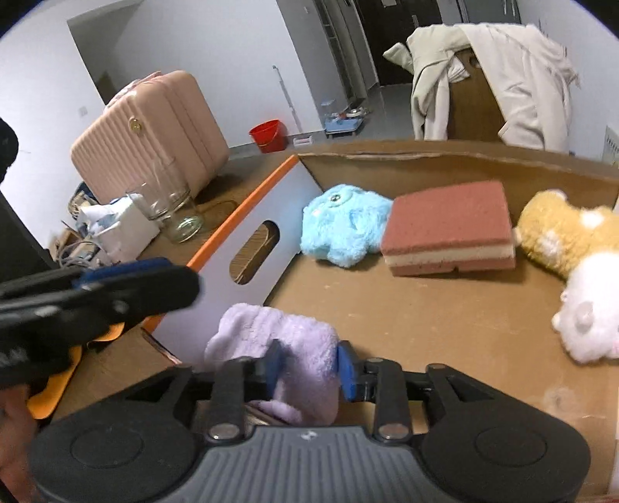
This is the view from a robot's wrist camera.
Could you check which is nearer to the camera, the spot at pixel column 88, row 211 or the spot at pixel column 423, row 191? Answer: The spot at pixel column 423, row 191, it seems.
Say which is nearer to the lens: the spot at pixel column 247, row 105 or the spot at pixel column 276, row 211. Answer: Going with the spot at pixel column 276, row 211.
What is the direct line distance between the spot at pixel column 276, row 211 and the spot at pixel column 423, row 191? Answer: Just about 5.2 inches.
